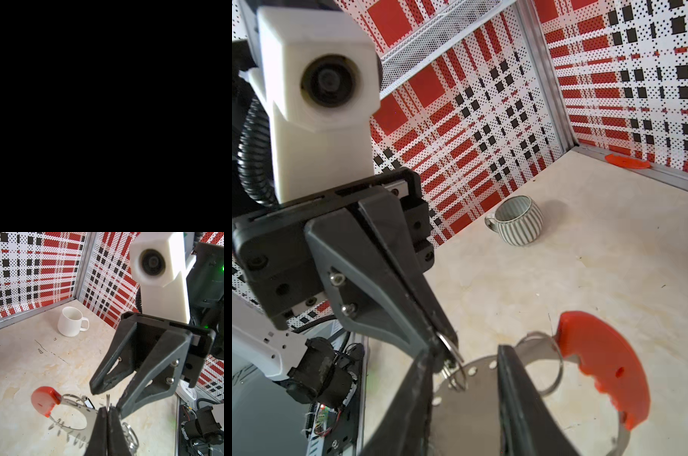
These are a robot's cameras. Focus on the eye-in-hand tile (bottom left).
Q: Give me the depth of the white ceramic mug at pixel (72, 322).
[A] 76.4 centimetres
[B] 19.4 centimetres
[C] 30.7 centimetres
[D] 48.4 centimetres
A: D
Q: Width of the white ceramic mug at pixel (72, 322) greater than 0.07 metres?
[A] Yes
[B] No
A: A
